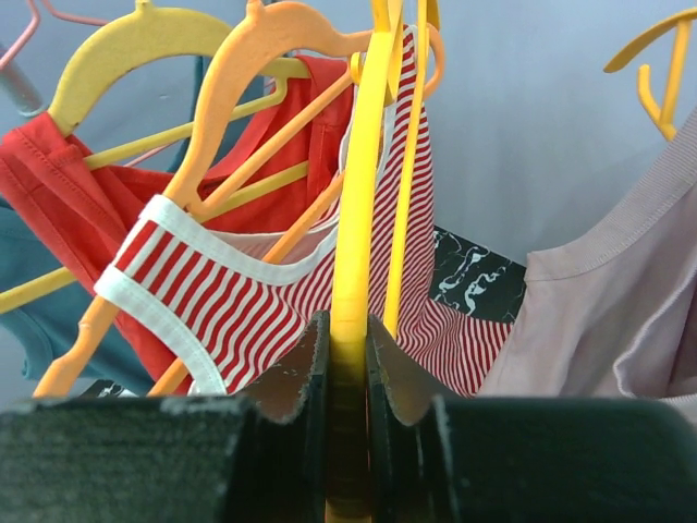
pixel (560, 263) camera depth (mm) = 319
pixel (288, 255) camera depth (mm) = 274
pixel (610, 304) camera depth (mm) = 297
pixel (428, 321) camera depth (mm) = 530
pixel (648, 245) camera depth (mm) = 258
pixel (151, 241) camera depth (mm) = 186
